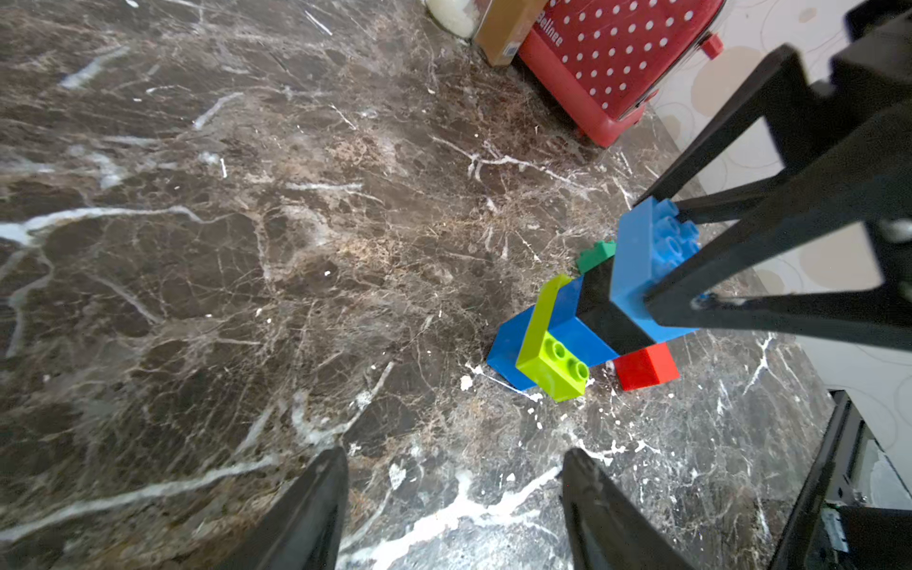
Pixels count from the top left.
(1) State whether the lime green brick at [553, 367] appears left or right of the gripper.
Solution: Right
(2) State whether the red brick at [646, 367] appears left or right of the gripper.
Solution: Right
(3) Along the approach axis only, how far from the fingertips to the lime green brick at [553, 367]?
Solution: 63 mm
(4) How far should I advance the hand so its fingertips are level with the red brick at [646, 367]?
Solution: 135 mm
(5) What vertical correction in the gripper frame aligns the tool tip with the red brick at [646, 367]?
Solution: 80 mm down
